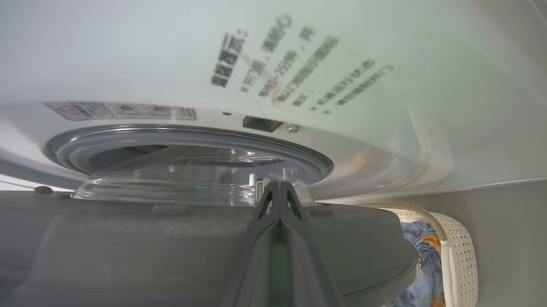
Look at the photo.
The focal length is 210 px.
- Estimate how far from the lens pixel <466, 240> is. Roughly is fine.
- Roughly 35 centimetres.
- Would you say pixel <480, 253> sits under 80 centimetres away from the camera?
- Yes
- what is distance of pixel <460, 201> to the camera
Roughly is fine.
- Estimated at 41 centimetres.
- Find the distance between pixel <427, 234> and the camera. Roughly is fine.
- I'd say 41 centimetres.
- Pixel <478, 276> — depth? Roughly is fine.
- About 36 centimetres.
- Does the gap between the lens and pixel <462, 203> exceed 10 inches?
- Yes
